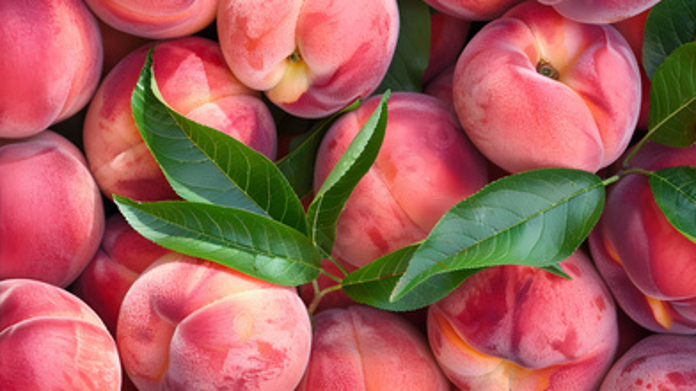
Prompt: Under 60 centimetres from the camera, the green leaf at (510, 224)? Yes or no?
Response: Yes

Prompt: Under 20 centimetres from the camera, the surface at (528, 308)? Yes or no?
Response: No

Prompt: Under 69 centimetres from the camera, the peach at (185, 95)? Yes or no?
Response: Yes

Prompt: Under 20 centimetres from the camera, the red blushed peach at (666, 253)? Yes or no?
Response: No

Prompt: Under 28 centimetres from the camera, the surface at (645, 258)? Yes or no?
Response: No

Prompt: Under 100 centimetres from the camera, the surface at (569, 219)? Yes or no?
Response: Yes

